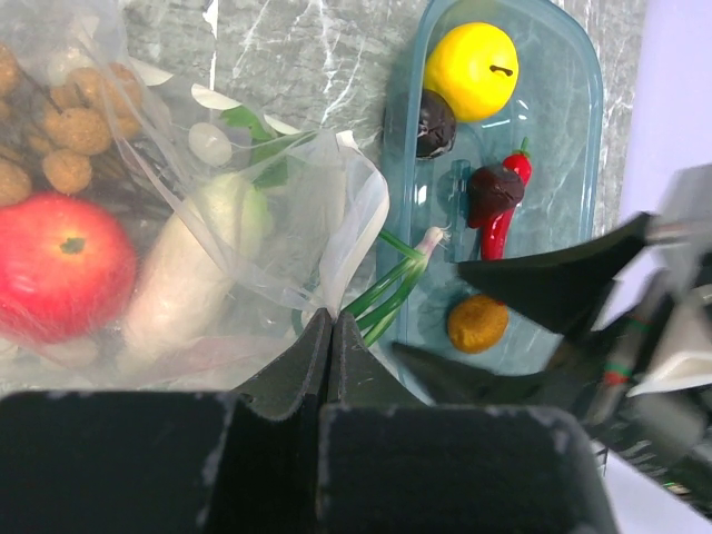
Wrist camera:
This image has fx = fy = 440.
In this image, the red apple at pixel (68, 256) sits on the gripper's left.
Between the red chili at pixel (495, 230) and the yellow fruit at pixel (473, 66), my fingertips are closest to the yellow fruit.
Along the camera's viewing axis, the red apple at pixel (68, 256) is 23.2 centimeters out.
